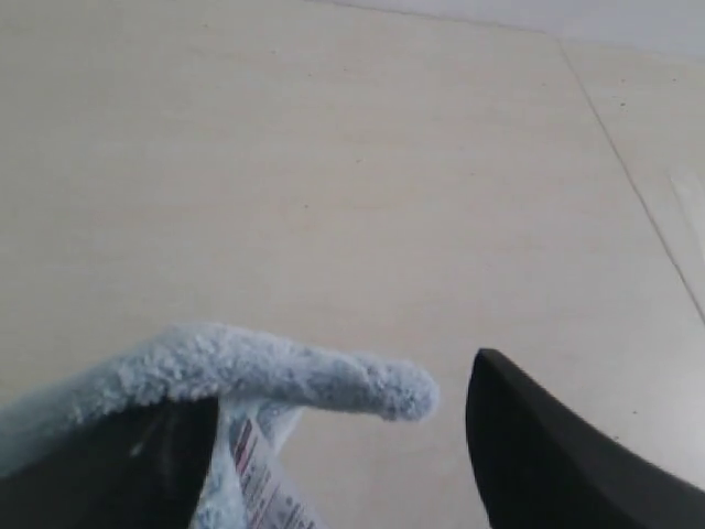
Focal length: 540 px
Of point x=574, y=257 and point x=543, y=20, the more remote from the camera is point x=543, y=20.
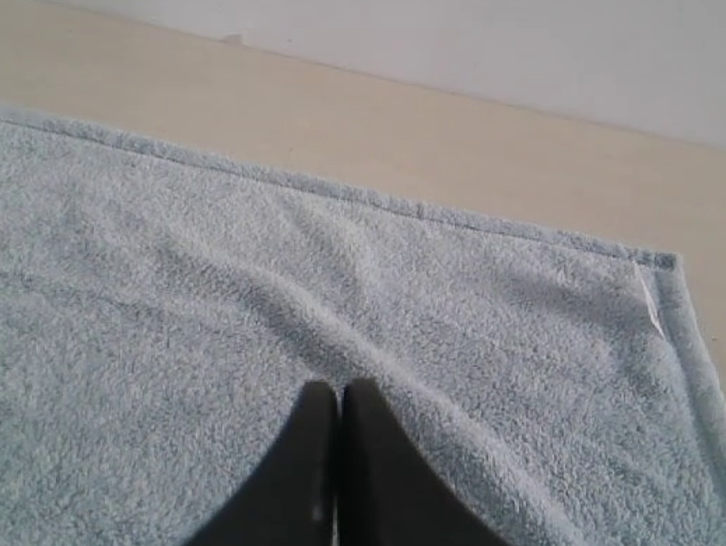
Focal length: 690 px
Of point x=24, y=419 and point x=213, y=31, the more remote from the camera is point x=213, y=31.
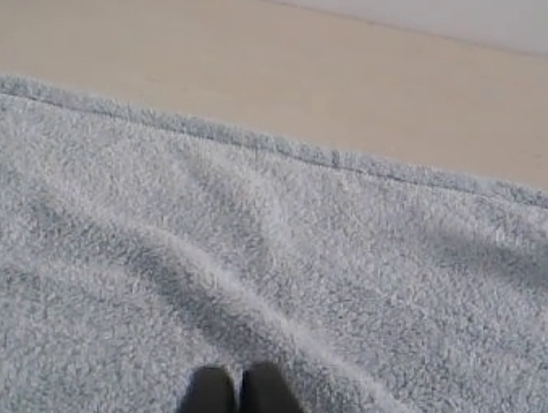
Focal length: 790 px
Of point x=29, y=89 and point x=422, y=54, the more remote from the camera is point x=422, y=54.
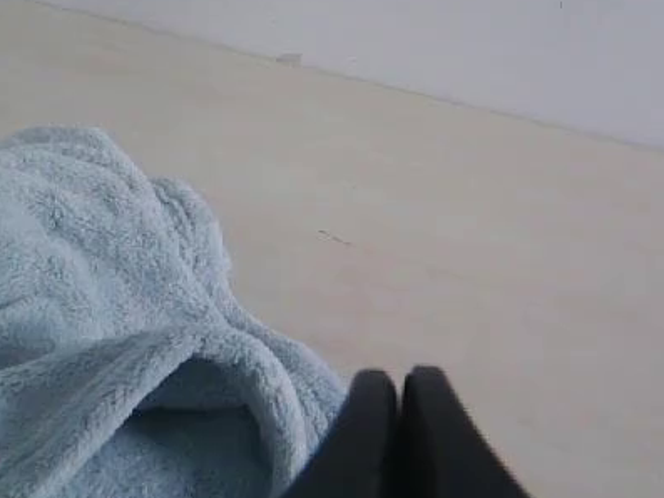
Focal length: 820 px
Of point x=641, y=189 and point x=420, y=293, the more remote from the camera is point x=641, y=189.
